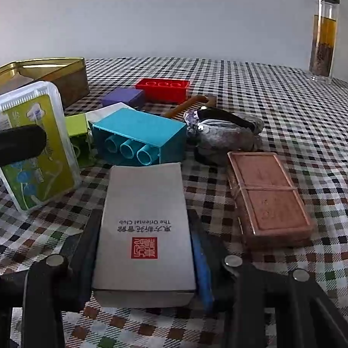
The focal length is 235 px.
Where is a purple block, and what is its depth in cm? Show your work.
Position in the image: (124, 98)
Edge pixels: (103, 96), (145, 99)
Apparent size = √((145 - 103)² + (99 - 96)²) = 42 px
Real size ≈ 4.9 cm
Depth = focal length × real size / apparent size = 235 × 4.9 / 42 = 27.4 cm
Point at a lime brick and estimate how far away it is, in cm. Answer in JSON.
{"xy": [80, 136], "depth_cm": 17.6}
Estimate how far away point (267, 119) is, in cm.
23.6
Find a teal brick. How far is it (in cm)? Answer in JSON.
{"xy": [139, 140], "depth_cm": 15.7}
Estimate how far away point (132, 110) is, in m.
0.19
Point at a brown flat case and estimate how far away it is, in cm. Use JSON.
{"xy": [269, 198], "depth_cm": 12.2}
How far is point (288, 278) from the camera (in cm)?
6.3
